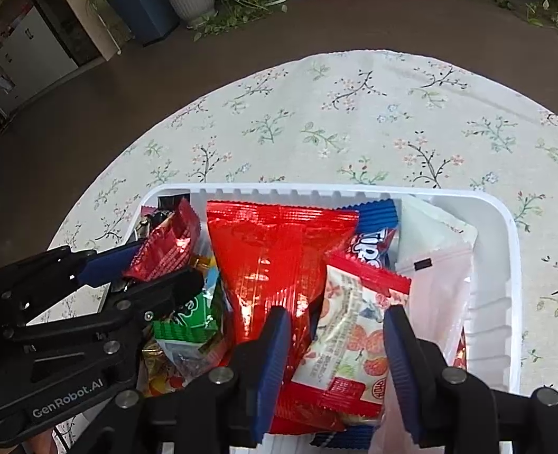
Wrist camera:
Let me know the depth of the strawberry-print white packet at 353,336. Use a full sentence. In this image, the depth of the strawberry-print white packet at 353,336 is roughly 0.130 m.
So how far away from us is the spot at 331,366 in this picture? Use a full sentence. In camera coordinates, the spot at 331,366 has a depth of 0.127 m.
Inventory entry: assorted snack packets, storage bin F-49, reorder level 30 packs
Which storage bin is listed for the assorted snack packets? F-49
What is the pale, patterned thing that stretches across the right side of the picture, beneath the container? A floral tablecloth
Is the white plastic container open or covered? Open
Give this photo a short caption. Robot gripper over a tub of packaged snacks
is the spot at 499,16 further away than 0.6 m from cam Yes
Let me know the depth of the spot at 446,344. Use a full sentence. The distance between the lens and the spot at 446,344 is 0.114 m.
